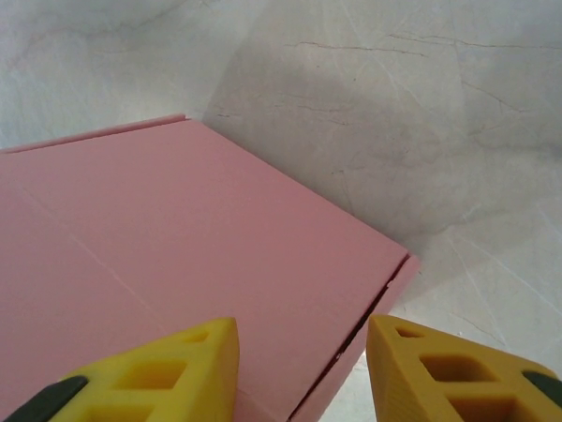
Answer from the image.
L/R of the paper box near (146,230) w.r.t. gripper: Left
forward gripper travel left to the paper box: 4.5 cm
